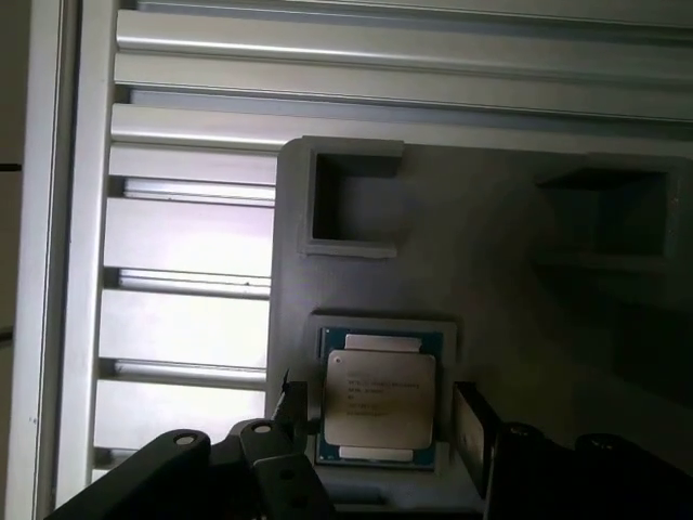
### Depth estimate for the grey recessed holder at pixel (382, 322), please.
About 16.6cm

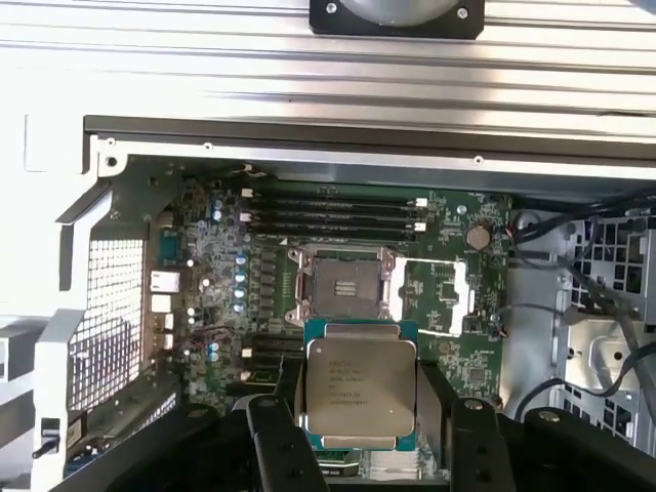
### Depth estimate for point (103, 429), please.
About 26.1cm

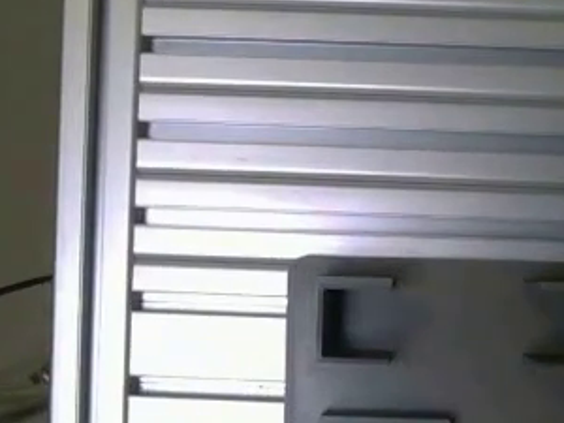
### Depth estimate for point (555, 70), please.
About 33.9cm

